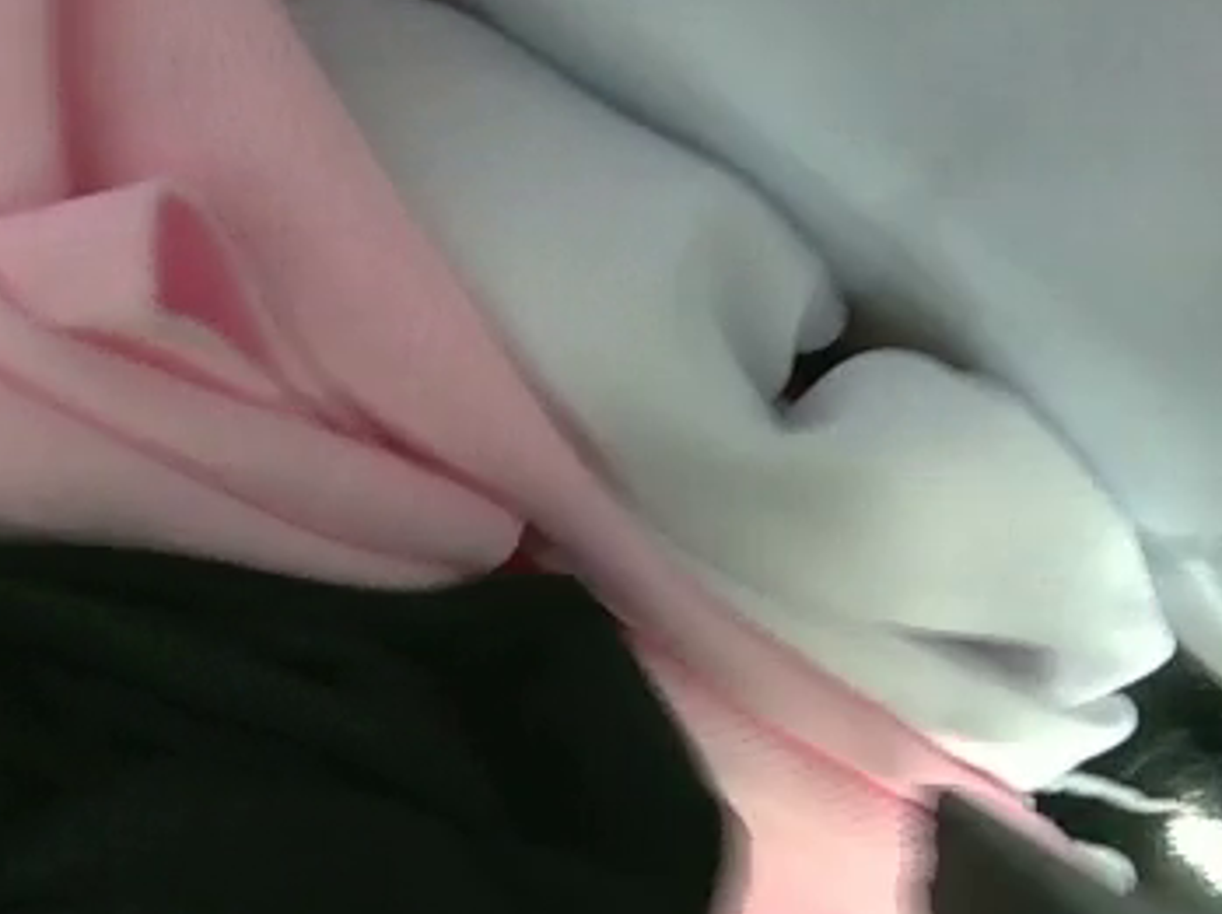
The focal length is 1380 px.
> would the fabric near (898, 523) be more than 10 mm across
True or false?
True.
